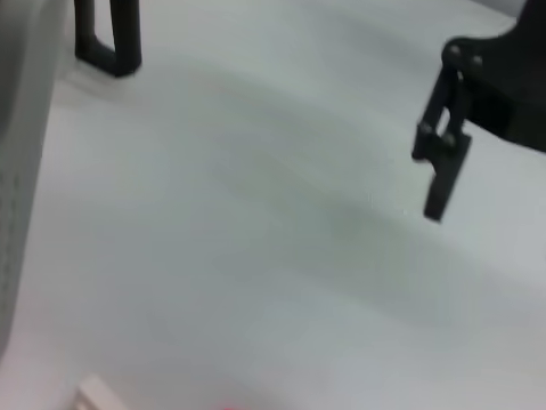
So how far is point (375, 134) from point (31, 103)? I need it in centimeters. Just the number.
35.1
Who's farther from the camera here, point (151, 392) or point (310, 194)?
point (310, 194)
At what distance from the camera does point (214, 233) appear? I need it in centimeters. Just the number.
39.0
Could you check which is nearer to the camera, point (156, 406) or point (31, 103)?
point (31, 103)
